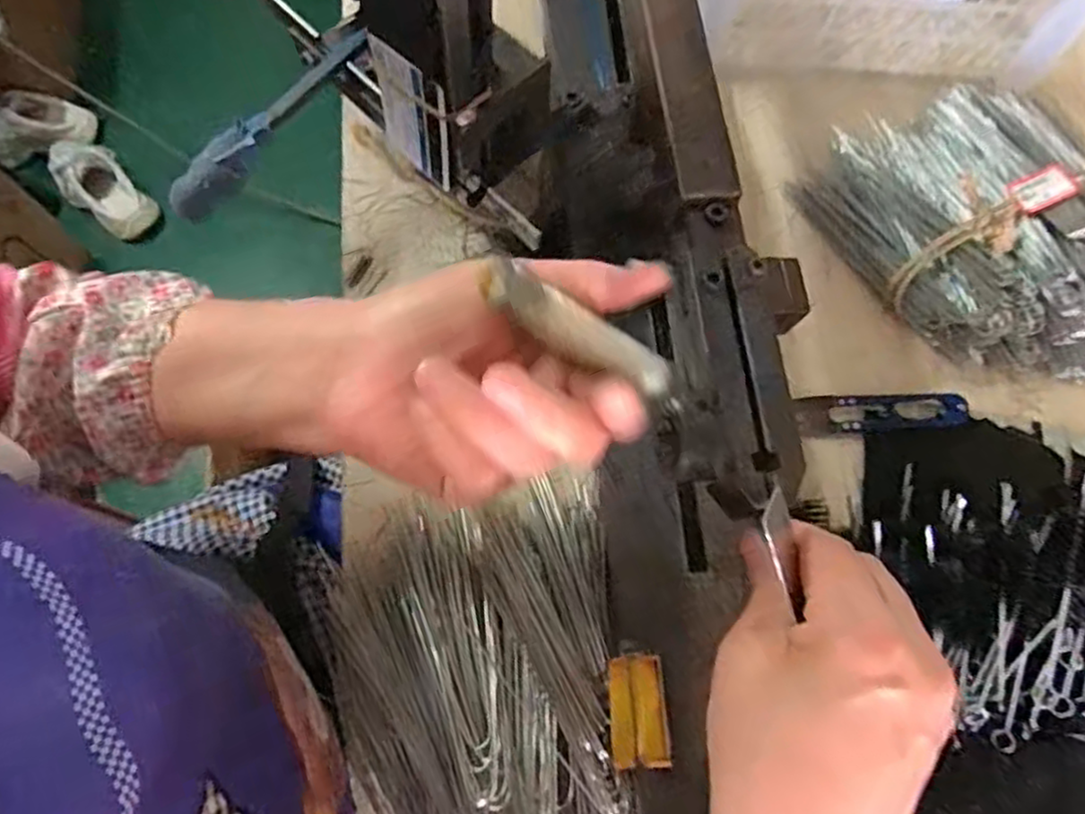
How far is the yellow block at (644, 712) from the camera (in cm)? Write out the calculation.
Opposite edges: (635, 652), (642, 770)
Physical span ~ 6.1 cm
Span in pixels = sqrt((642 - 635)**2 + (770 - 652)**2) = 118 px
Focal length ~ 690 px
Distance from the camera = focal length * physical span / span in pixels = 690 * 6.1 / 118 = 35.7 cm
